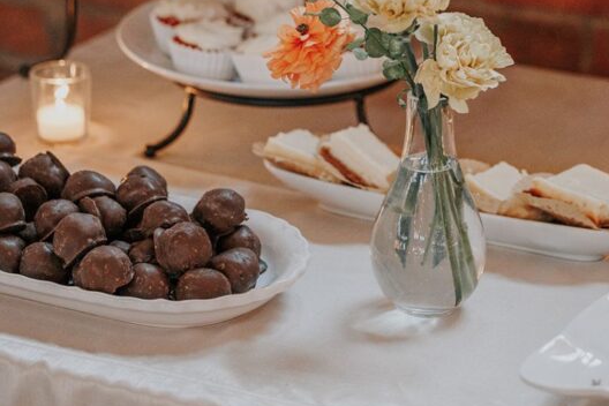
* **the white rectangular platter at 493,223 ↔ the glass bud vase at 429,220 distance:** 0.14 m
* **true distance the point at 541,287 to the point at 340,275:** 0.14 m
* **the glass bud vase range from camera:** 1.69 m
